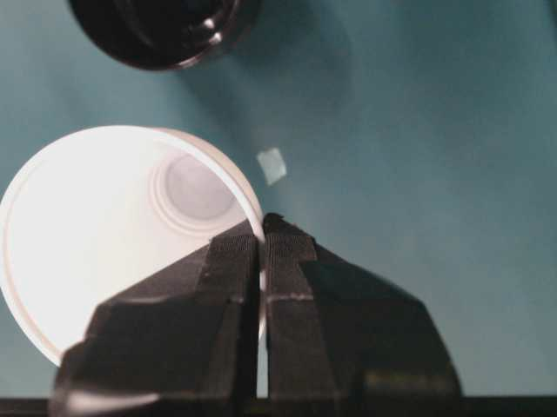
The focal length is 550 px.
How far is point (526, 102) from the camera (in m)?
0.271
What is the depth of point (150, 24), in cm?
26.4
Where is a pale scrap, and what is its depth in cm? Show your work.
Location: (271, 166)
Endpoints: (266, 149), (279, 180)
Size in the image = sqrt((279 - 266)^2 + (180 - 149)^2) = 34 px
Actual size ≈ 1.8 cm
Distance = focal length * actual size / size in the image = 550 * 1.8 / 34 = 29.1 cm
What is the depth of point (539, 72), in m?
0.266
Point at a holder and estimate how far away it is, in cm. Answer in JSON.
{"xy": [161, 29], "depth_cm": 26.6}
